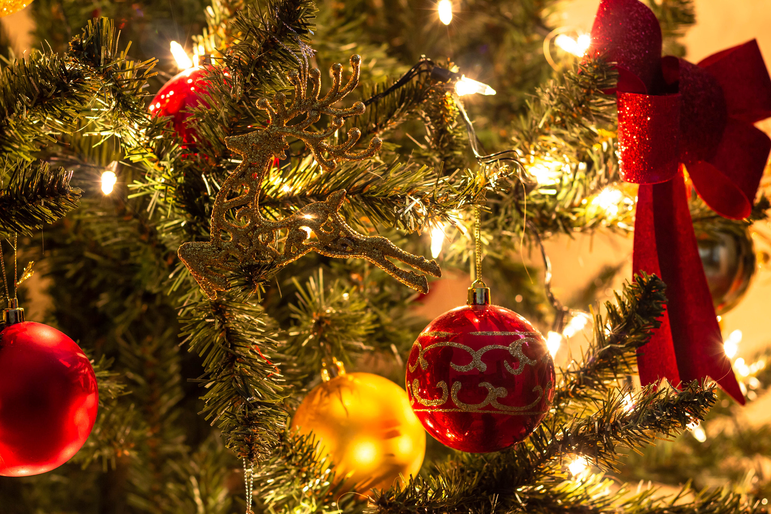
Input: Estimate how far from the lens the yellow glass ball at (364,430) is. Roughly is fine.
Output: 30 centimeters.
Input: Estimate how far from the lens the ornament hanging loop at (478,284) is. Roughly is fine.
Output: 28 centimeters.
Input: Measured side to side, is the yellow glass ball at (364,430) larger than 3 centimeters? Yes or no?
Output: Yes.
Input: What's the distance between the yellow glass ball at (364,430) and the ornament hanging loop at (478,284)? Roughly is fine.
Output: 8 centimeters.
